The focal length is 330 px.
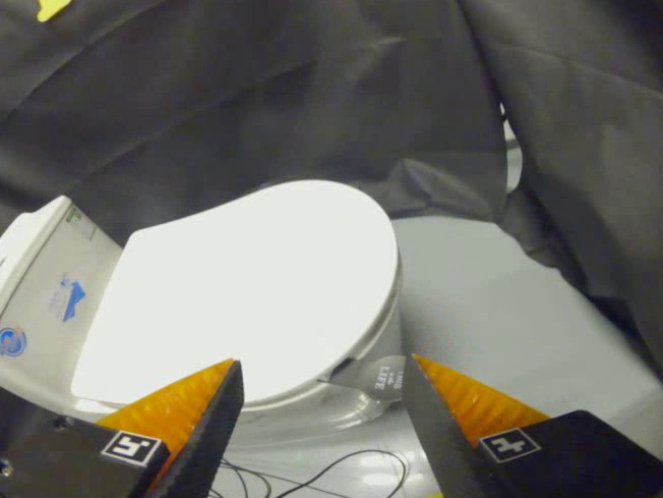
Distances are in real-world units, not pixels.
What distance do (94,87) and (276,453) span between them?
45.23 inches

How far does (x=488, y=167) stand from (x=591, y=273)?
485 millimetres

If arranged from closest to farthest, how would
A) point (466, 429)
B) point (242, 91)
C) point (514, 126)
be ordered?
point (466, 429)
point (514, 126)
point (242, 91)

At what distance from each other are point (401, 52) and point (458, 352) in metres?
0.828

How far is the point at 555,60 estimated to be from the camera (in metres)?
0.378

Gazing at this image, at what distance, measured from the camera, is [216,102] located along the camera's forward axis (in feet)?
2.594

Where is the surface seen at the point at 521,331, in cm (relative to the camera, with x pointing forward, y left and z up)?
(58.6, -39.9, -20.3)

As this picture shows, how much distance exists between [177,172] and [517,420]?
1.074 meters

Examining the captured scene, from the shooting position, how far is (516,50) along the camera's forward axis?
0.439 m

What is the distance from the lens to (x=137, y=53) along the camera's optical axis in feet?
1.993

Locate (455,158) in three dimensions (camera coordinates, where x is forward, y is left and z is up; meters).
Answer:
(0.910, -0.376, 0.311)

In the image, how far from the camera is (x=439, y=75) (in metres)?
0.689

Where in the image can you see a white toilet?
(23, 313)

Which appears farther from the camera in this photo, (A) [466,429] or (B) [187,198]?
(B) [187,198]

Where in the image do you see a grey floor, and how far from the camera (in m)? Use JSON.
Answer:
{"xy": [500, 313], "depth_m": 0.638}

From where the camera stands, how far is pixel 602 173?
1.413 feet

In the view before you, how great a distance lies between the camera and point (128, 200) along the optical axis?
38.40 inches

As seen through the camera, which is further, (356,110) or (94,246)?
(356,110)

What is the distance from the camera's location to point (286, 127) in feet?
2.917
